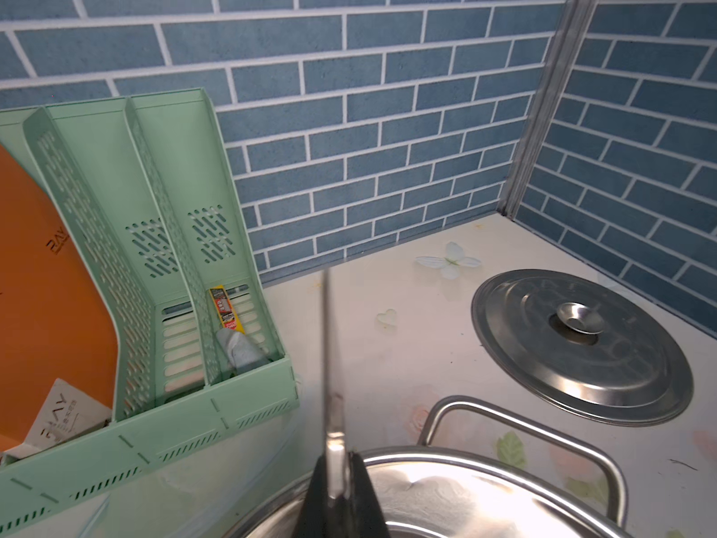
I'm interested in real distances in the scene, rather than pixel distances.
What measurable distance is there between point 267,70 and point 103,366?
37.6 cm

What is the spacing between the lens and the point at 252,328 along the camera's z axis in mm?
432

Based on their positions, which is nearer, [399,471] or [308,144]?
[399,471]

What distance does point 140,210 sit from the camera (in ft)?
1.248

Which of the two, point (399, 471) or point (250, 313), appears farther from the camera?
point (250, 313)

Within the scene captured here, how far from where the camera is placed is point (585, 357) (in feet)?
1.295

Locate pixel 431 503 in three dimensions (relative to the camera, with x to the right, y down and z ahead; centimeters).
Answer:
(3.7, 11.3, 15.1)

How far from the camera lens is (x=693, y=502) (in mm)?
295

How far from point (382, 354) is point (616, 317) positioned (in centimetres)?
34.2

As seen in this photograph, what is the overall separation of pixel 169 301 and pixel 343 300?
0.277 metres

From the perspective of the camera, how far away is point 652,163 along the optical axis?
51.1 cm

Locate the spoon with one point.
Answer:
(333,419)

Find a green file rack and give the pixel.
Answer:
[179, 280]

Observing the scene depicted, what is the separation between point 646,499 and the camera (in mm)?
295

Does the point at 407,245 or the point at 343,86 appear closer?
the point at 343,86

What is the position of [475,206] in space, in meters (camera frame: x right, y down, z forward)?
(0.255, -0.126, 0.692)

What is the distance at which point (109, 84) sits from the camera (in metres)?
0.313

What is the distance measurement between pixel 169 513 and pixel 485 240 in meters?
0.621

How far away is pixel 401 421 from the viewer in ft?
1.123
